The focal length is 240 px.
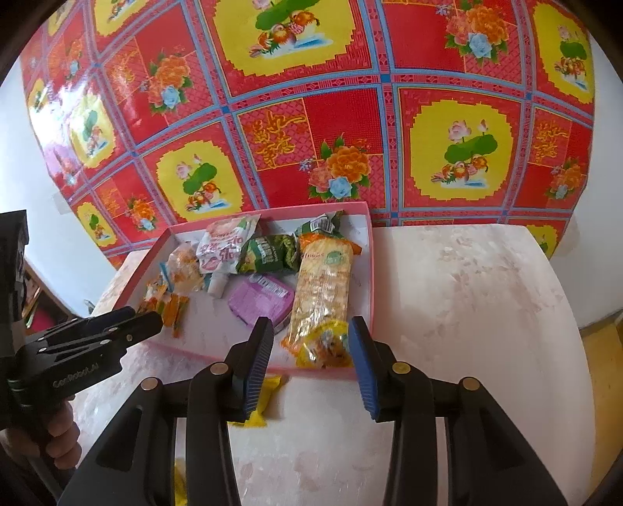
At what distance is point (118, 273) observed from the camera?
12.13 inches

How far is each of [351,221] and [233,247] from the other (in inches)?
4.99

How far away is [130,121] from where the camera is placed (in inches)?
7.24

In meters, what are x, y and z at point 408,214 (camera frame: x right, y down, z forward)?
(0.106, -0.051, 0.247)

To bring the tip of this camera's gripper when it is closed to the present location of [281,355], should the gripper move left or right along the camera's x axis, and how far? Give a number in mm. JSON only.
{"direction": "left", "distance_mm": 25}

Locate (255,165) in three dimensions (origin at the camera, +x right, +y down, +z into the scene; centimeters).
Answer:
(-5.9, -9.9, 22.8)

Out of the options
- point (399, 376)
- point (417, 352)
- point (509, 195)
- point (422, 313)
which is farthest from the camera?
point (509, 195)

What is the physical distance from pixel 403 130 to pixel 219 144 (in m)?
0.180

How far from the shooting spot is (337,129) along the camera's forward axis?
19.2 cm

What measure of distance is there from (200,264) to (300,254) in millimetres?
118

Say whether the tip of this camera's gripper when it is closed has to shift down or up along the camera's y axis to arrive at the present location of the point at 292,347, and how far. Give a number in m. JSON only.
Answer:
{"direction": "down", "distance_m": 0.026}

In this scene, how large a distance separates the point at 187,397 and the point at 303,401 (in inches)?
4.01

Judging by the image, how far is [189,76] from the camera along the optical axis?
0.155 meters

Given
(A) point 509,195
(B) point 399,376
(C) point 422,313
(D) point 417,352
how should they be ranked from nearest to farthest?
1. (B) point 399,376
2. (D) point 417,352
3. (C) point 422,313
4. (A) point 509,195

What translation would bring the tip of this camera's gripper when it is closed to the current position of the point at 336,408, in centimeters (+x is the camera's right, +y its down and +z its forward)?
(1.5, 6.2, 0.8)

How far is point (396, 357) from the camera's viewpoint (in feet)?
0.503

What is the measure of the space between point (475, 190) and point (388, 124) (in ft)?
0.391

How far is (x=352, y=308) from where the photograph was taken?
18.8 centimetres

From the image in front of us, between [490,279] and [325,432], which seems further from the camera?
[490,279]

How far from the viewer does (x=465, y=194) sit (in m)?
0.212

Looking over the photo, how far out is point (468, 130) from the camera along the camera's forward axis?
161 millimetres

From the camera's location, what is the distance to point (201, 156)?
223mm

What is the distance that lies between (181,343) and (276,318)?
4.15 inches

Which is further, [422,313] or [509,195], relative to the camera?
[509,195]

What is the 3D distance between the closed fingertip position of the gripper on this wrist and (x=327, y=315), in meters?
0.035

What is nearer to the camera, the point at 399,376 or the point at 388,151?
the point at 399,376

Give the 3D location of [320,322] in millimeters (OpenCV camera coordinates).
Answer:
(6, 43, 162)
